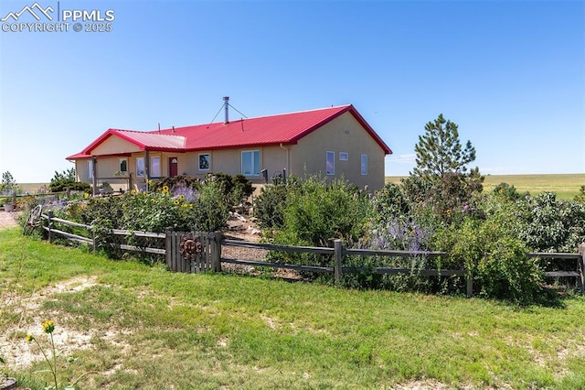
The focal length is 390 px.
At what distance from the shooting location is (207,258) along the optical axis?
8.39 metres

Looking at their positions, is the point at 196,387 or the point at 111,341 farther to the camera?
the point at 111,341

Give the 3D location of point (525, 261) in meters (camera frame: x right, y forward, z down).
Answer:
(4.00, 6.66, 1.14)

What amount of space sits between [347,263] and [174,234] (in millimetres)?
3923

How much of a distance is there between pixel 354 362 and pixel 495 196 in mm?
7928

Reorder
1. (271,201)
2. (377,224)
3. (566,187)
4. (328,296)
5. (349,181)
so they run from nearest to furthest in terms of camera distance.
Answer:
(328,296), (377,224), (271,201), (349,181), (566,187)

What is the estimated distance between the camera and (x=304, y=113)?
77.3 ft

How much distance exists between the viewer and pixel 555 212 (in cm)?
786

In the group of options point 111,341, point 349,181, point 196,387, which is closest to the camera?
point 196,387

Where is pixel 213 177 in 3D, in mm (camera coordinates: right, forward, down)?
(-3484, 17078, -785)

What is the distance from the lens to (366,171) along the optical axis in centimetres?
2459

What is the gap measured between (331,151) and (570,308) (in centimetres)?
1613

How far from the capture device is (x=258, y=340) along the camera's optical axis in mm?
4926

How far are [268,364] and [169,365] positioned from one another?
108 cm

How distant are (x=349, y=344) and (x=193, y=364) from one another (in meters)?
1.89

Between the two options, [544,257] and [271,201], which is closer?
[544,257]

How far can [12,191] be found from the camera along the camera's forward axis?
2600 centimetres

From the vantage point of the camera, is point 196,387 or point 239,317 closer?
point 196,387

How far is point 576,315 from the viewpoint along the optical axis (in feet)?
19.7

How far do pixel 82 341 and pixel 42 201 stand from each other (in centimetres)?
1419

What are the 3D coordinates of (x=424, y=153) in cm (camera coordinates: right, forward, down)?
(843, 2475, -266)

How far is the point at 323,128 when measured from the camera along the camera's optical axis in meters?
21.0

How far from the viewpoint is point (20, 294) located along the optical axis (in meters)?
6.84
